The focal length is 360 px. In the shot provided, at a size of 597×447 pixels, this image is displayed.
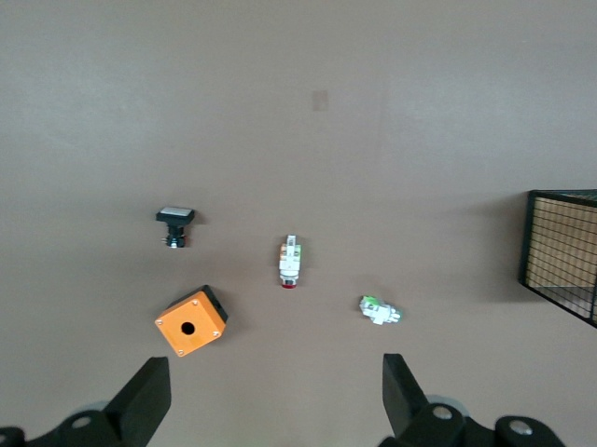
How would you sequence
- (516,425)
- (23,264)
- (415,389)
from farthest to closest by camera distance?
(23,264) > (415,389) > (516,425)

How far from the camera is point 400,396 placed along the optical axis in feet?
0.401

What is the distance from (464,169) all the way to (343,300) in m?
0.285

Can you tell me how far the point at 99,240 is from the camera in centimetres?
58.4

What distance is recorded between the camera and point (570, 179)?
1.862ft

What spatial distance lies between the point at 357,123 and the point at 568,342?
0.529 meters

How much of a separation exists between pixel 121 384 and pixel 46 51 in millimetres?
551

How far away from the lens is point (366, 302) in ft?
1.911

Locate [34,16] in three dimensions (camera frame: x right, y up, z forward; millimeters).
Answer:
(-381, 302, 514)

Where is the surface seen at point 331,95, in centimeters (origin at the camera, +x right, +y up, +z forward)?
(4.5, 19.7, 53.9)

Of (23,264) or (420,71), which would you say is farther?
(23,264)

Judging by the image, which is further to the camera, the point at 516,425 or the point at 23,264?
the point at 23,264

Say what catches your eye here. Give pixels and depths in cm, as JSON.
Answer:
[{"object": "button", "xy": [191, 322], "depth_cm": 54.5}]

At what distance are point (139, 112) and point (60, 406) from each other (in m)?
0.541

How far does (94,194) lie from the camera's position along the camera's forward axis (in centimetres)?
56.8

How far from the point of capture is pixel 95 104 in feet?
1.771

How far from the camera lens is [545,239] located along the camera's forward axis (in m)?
0.551

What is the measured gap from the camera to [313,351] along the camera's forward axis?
2.055ft
